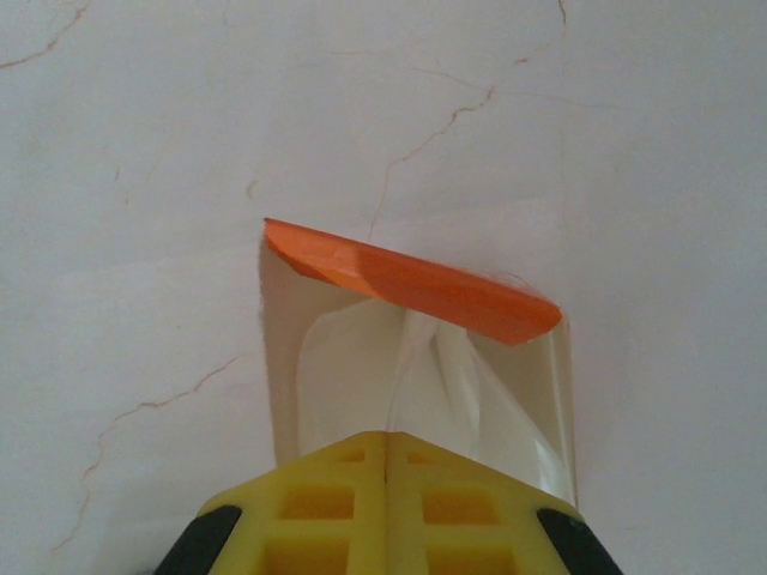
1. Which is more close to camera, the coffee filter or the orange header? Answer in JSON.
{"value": "orange header"}
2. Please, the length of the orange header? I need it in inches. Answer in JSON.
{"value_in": 2.0}
